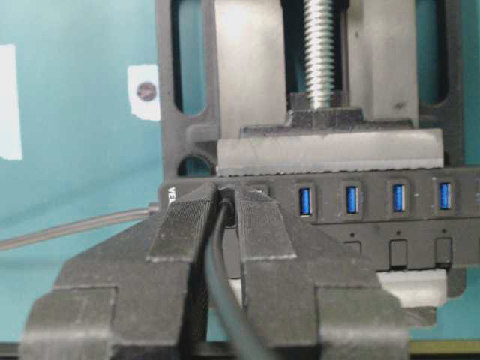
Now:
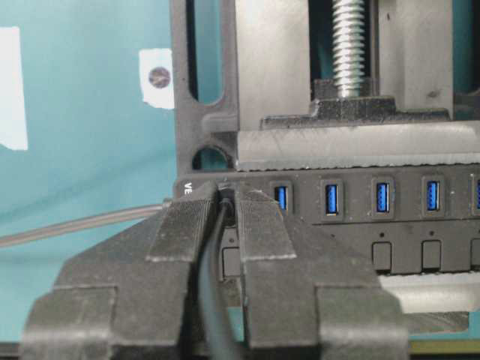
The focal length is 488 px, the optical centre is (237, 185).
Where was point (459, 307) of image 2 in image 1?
[426, 303]
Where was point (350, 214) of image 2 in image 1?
[322, 215]
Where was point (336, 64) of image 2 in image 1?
[308, 78]
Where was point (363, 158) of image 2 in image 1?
[334, 164]
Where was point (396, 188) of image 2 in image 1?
[364, 191]
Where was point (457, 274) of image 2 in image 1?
[422, 271]
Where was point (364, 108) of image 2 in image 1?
[334, 118]
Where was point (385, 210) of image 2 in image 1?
[354, 211]
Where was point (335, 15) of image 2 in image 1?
[307, 33]
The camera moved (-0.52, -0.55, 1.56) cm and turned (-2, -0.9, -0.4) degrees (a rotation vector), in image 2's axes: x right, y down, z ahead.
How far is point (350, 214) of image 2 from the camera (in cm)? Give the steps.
Match in image 1: (322, 215)
Lens distortion: small
Without the rotation = (322, 215) rotated by (2, 0.9, 0.4) degrees = (330, 199)
Shift in x = 330 - 350 = -20 px
Pixels from centre = 330 - 237 = 93 px
Depth = (focal length * move right - pixels from centre * move ahead) / shift = (488 * (-0.52) - 93 * 1.56) / (-20) = (-253.76 - 145.08) / (-20) = -398.84 / (-20) = 19.9 cm
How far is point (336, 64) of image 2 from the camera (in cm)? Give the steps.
Match in image 1: (308, 78)
Lens distortion: small
Without the rotation = (308, 78) rotated by (2, 0.9, 0.4) degrees = (317, 60)
Shift in x = 317 - 336 = -19 px
Pixels from centre = 317 - 237 = 80 px
Depth = (focal length * move right - pixels from centre * move ahead) / shift = (488 * (-0.52) - 80 * 1.56) / (-19) = (-253.76 - 124.8) / (-19) = -378.56 / (-19) = 19.9 cm
